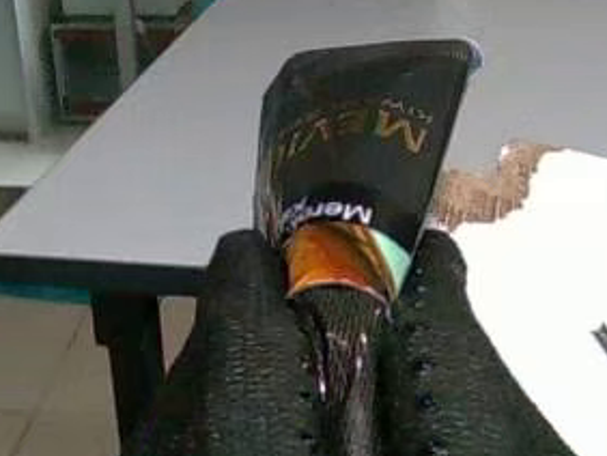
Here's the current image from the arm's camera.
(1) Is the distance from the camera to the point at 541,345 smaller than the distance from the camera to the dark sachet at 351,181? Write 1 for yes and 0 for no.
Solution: 0
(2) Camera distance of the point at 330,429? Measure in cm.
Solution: 7.1cm
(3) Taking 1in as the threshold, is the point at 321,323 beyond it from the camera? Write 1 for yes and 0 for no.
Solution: 1
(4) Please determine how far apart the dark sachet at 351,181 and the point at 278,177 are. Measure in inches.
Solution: 0.5in
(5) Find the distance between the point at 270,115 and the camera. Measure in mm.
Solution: 116mm
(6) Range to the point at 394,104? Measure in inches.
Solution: 4.0in
